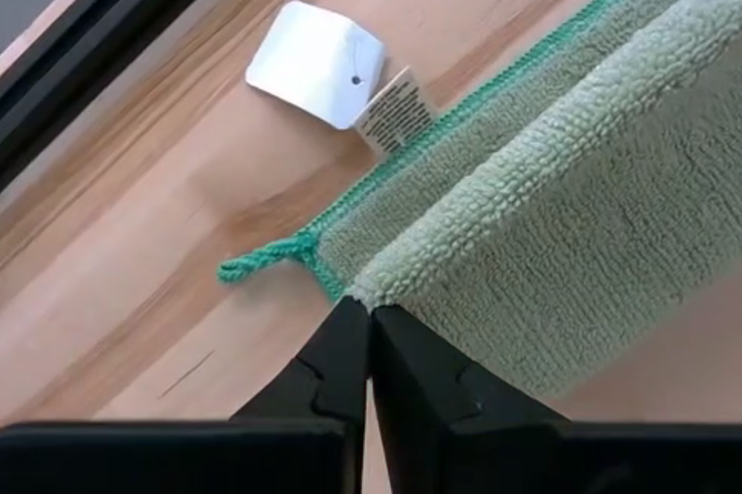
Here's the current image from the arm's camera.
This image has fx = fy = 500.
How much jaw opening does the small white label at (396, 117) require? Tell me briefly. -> Close to 2.4 cm.
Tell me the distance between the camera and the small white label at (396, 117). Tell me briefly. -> It's roughly 16.1 cm from the lens.
